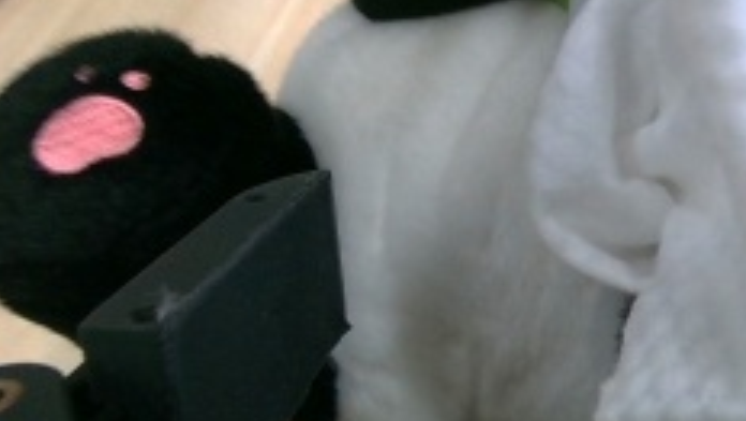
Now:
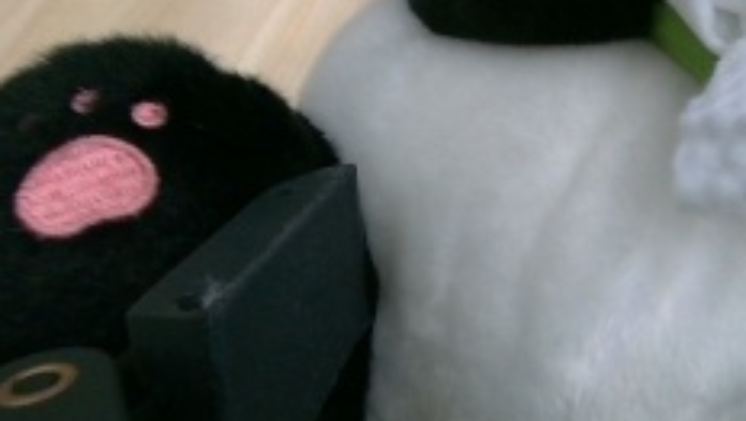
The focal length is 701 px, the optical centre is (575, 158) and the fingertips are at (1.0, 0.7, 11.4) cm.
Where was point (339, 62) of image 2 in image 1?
[304, 58]
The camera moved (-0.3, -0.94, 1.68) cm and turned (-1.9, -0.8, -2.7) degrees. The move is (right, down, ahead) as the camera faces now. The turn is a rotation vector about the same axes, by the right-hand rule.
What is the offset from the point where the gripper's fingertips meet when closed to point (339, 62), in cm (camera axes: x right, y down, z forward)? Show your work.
Match in image 1: (304, 58)
Lens distortion: small
Corrected for the turn = (304, 58) rotated by (1.9, 0.8, 2.7) degrees = (319, 22)
Disparity in y = 22 - 62 = -40 px
Pixels from centre = 22 - 158 = -136 px
Depth = (focal length * move down - pixels from centre * move ahead) / disparity = (701 * (-0.94) - (-136) * 1.68) / (-40) = (-658.94 - (-228.48)) / (-40) = -430.46 / (-40) = 10.8 cm
Right of the camera = (x - centre x) * depth / focal length = (339 - 575) * 10.8 / 701 = -3.6 cm
Down from the camera = (y - centre y) * depth / focal length = (62 - 158) * 10.8 / 701 = -1.5 cm
From the fingertips = (right, down, depth) - fingertips = (-3.6, -1.5, 10.8) - (1.0, 0.7, 11.4) = (-4.6, -2.2, -0.6) cm
Between the fingers? no
